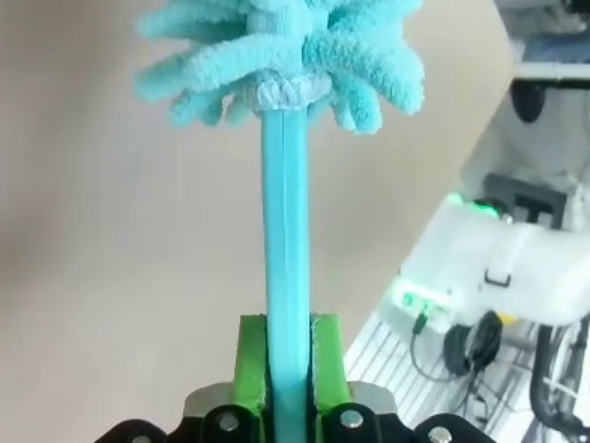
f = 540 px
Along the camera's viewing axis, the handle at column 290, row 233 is 0.125 m out.
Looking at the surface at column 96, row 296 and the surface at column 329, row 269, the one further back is the surface at column 329, row 269.
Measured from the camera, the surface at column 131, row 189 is 0.329 m away.
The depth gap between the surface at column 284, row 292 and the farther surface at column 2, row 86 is 0.140 m.
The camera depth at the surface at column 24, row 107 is 0.277 m.
